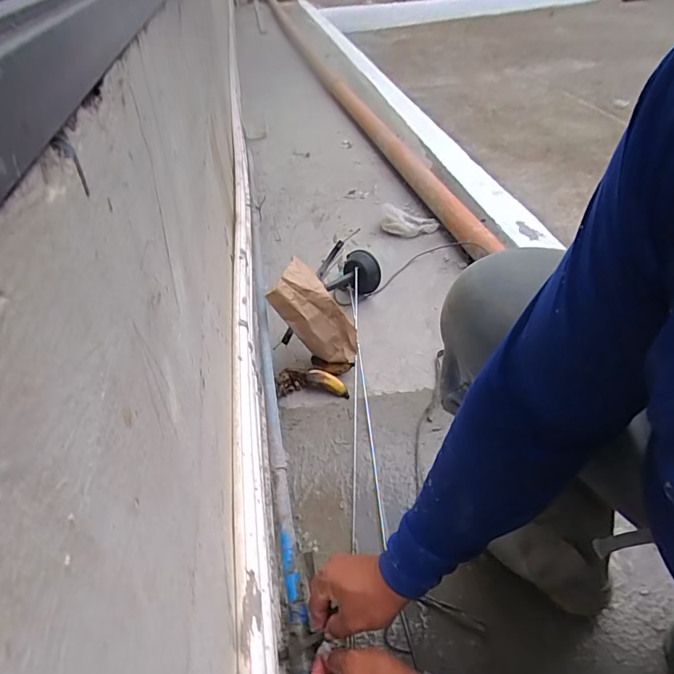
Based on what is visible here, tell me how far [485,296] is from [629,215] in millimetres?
250

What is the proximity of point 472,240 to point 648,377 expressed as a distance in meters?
1.163

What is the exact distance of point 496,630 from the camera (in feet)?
2.122

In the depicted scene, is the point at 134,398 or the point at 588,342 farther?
the point at 588,342

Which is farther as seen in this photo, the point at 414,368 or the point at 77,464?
the point at 414,368

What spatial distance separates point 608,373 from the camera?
0.993ft

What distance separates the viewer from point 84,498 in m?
0.143

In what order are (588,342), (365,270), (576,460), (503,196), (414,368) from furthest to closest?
1. (503,196)
2. (365,270)
3. (414,368)
4. (576,460)
5. (588,342)

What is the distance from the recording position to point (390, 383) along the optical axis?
1035mm

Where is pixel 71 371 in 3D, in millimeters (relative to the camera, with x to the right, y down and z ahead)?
(-87, 11, 144)

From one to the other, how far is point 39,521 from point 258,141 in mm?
2312

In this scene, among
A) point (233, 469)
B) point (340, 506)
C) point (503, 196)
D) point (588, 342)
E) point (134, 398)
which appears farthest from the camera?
point (503, 196)

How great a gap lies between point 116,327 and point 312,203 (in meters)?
1.679

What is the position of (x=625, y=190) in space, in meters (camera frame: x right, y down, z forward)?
(0.150, -0.076, 0.252)

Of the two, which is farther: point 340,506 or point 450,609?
point 340,506

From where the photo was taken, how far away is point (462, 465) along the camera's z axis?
434 millimetres

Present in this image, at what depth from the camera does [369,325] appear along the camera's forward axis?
120.7cm

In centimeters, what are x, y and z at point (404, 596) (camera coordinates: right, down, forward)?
(7.2, 28.0, 48.0)

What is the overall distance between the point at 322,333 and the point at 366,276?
32.9 centimetres

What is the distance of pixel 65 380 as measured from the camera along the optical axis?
139 millimetres

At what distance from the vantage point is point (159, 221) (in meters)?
0.312

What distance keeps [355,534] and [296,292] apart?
47.7 centimetres

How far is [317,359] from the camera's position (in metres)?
1.046
